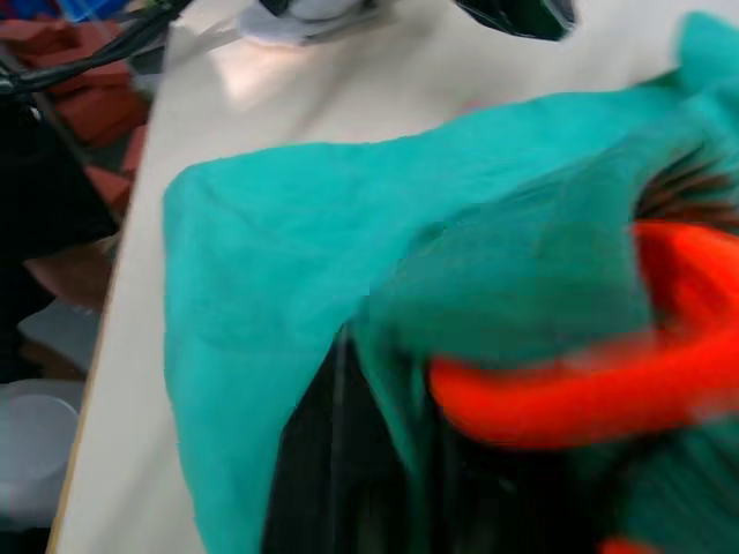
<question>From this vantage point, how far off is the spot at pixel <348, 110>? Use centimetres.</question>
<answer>roughly 23 cm</answer>
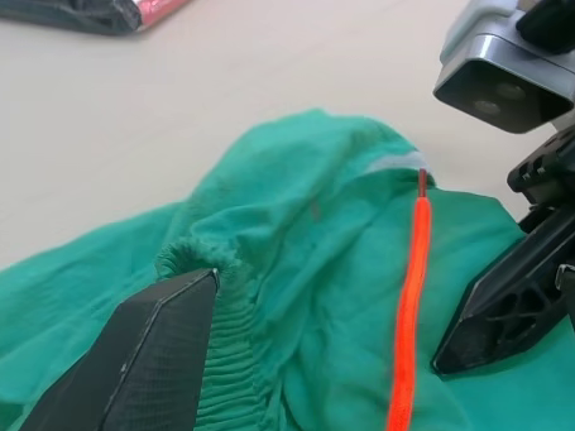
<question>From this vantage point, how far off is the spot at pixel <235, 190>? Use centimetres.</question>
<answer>roughly 19 cm</answer>
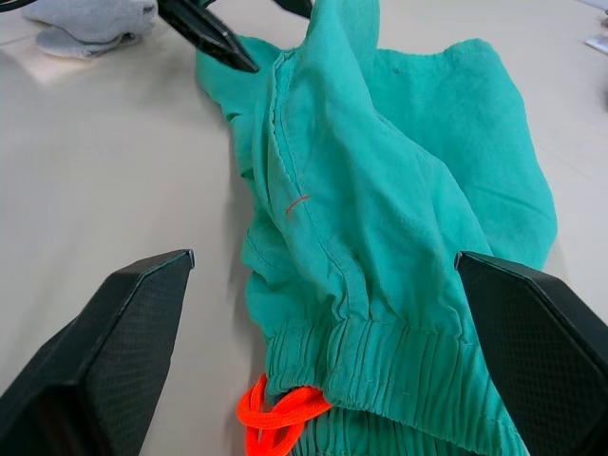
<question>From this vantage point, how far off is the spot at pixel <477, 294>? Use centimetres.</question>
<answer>roughly 9 cm</answer>
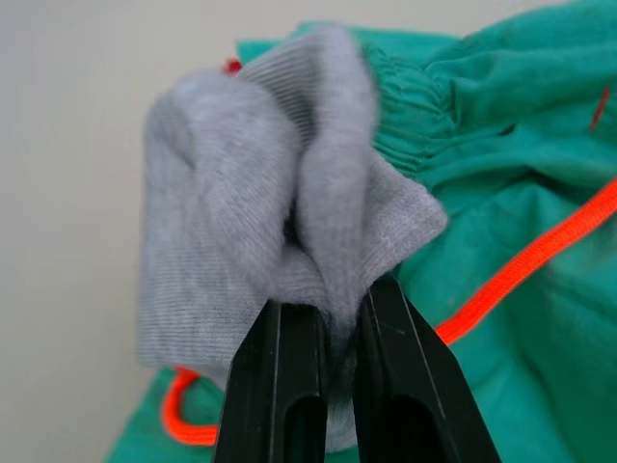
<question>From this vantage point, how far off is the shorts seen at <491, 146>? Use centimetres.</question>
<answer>roughly 11 cm</answer>
